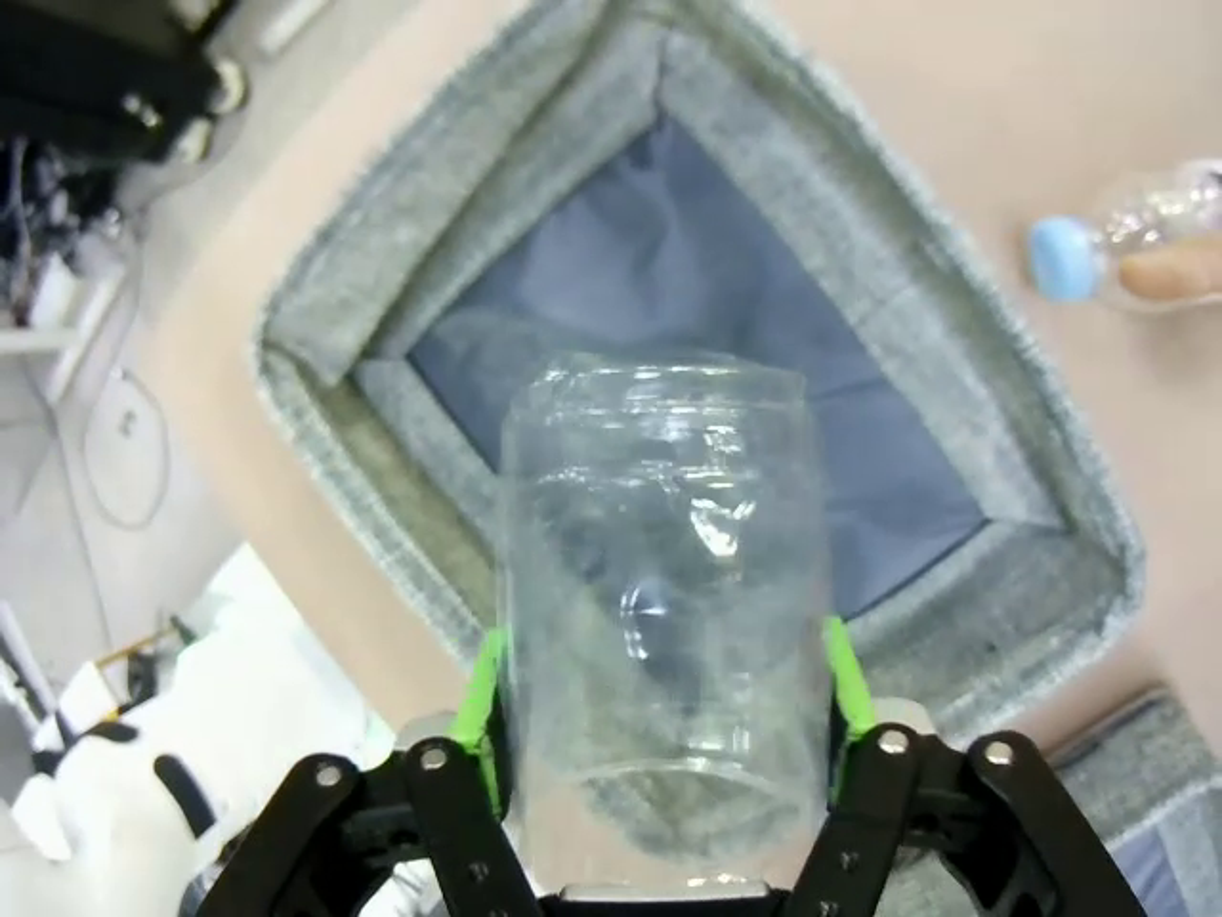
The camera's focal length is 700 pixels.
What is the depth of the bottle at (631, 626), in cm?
11.6
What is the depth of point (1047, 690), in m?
0.198
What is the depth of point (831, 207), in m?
0.246
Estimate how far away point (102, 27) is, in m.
0.805
